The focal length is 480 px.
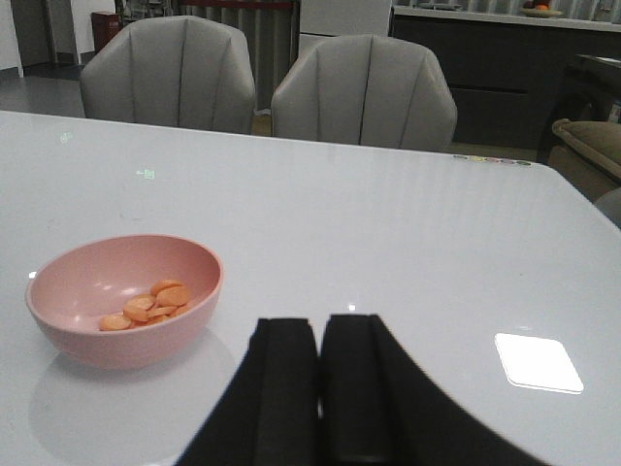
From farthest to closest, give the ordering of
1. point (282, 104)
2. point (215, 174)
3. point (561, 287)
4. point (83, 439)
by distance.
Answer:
1. point (282, 104)
2. point (215, 174)
3. point (561, 287)
4. point (83, 439)

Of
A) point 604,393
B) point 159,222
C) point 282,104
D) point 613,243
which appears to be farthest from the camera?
point 282,104

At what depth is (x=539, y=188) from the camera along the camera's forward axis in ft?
2.54

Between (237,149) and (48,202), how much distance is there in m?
0.33

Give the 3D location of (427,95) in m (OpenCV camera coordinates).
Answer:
(0.302, -0.318, 1.210)

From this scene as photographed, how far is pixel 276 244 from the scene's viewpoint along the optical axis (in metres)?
0.54

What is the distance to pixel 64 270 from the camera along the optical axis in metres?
0.37

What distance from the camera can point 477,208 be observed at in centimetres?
68.4

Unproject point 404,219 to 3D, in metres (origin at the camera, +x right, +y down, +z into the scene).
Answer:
(0.127, -0.002, 0.628)

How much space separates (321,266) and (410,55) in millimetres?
933

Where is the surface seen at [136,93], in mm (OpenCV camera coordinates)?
(-484, -361, 1357)

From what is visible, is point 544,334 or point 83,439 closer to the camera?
point 83,439

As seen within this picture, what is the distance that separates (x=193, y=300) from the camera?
402 millimetres

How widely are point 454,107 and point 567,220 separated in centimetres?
58.4

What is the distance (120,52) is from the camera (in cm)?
131.1

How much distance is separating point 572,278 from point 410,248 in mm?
174

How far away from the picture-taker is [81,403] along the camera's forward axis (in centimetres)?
32.3

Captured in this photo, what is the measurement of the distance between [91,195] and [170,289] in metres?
0.29

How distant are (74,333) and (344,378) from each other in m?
0.26

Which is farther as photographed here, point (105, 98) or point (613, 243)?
point (105, 98)

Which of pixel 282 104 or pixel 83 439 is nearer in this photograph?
pixel 83 439

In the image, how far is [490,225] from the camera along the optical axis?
0.63m

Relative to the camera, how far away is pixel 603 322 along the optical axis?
45.4 cm
